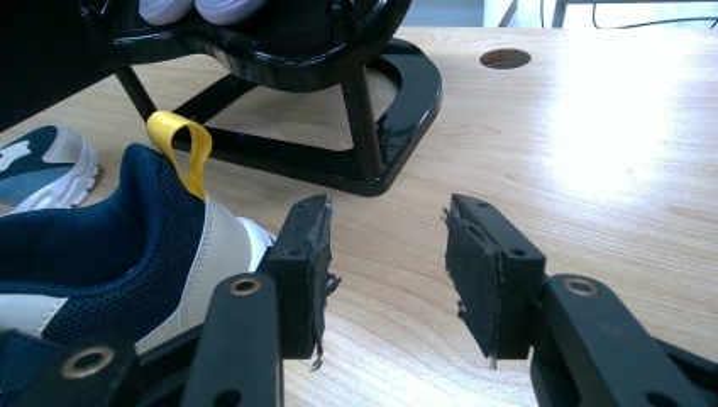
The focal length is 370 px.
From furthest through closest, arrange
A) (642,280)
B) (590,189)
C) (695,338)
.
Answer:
(590,189), (642,280), (695,338)

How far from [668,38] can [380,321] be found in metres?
0.391

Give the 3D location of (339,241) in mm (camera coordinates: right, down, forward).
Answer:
(-12, 25, 235)

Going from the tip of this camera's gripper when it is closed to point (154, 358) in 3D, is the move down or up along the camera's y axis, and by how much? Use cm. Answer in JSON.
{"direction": "down", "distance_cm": 2.0}

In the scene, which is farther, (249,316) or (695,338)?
(695,338)

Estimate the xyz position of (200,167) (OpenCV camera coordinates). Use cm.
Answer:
(-6.9, -1.6, 16.0)

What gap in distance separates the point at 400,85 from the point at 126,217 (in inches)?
10.51

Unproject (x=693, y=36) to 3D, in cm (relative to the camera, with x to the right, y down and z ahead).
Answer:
(31.3, -15.5, 34.2)

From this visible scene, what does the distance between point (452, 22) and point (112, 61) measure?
1604 mm

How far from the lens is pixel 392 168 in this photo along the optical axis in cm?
26.2

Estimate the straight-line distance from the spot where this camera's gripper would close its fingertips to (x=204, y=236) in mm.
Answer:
86

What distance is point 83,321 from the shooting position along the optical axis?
5.03 inches

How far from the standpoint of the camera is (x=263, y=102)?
395 millimetres

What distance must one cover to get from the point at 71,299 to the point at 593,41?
459 mm

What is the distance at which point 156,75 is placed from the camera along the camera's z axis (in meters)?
0.513

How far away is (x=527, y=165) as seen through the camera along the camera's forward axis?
257 millimetres

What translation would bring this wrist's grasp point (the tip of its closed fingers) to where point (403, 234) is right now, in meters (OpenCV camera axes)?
(0.020, 0.013, 0.118)

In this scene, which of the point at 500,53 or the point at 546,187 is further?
the point at 500,53

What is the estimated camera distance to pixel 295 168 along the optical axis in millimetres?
283

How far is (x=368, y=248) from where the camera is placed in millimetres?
227

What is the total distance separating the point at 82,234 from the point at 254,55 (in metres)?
0.128

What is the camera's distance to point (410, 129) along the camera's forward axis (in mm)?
291

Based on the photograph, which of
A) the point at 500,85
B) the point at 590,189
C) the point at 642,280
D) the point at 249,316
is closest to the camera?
the point at 249,316

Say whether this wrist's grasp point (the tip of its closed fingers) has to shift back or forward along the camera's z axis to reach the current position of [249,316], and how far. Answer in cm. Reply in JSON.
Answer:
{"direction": "back", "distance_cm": 4.9}

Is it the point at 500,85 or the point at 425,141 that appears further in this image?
the point at 500,85

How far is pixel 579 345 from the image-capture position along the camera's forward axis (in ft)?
0.180

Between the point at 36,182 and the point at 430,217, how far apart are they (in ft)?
1.072
